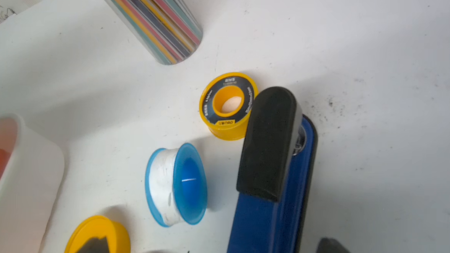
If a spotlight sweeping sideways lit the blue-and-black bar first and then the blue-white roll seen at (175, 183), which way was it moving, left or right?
Left.
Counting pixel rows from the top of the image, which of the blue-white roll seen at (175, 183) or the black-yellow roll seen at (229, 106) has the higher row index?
The blue-white roll.
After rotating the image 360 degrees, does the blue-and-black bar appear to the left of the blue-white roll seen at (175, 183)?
No.
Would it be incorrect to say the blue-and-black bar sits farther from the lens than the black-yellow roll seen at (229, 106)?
Yes.
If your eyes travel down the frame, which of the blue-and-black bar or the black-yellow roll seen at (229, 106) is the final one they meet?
The blue-and-black bar.
